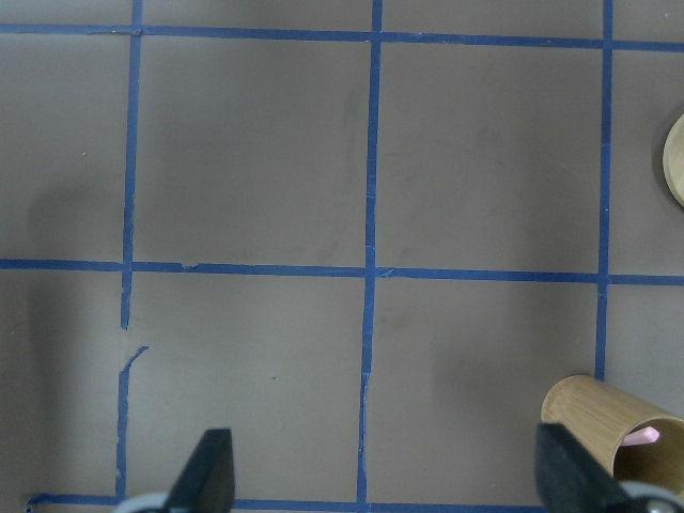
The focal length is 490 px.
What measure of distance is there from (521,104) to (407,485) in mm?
407

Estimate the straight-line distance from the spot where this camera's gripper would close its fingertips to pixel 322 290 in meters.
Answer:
0.346

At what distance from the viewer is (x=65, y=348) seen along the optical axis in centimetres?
50.1

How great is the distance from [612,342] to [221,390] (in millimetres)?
404

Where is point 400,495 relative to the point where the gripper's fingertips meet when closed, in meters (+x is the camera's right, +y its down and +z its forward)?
(0.042, 0.188, 0.346)

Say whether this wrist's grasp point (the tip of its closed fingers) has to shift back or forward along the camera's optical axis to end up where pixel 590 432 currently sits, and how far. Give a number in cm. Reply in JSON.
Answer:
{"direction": "forward", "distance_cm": 25.1}

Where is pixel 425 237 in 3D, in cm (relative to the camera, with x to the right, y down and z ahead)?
(7.9, -1.6, 50.4)

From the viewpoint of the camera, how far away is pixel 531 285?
1.660 ft

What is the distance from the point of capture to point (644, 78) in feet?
1.658

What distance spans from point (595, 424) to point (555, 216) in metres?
0.204

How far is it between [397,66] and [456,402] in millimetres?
348

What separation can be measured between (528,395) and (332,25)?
16.85 inches

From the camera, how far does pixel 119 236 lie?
0.500 m

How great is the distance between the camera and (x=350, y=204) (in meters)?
0.503

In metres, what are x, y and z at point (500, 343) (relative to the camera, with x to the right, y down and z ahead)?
(0.156, 0.093, 0.506)

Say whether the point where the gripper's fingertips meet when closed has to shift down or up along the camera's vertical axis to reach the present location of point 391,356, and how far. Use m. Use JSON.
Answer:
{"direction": "down", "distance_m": 0.045}

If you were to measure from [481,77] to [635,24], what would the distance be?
169 mm

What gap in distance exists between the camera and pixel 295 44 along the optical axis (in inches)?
19.72

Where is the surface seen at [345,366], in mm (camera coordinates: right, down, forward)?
(-3, 115, 504)

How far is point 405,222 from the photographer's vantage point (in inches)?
19.84

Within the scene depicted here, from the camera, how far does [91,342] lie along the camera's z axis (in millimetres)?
501

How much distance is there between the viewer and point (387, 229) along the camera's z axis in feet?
1.653
